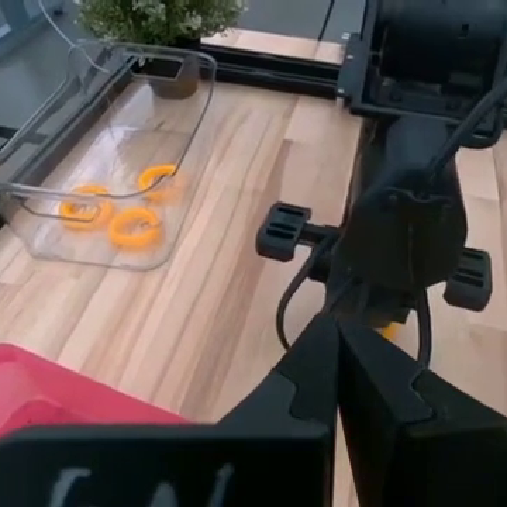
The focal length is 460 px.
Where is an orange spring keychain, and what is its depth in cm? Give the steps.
Location: (130, 240)
Endpoints: (109, 227), (159, 227)
Size in pixels = 159 - 109 = 50 px
True size ≈ 5.3 cm
Distance from the camera = focal length * true size / size in pixels = 460 * 5.3 / 50 = 48.8 cm
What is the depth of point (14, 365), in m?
0.33
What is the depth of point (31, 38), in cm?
250.4
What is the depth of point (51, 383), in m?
0.33
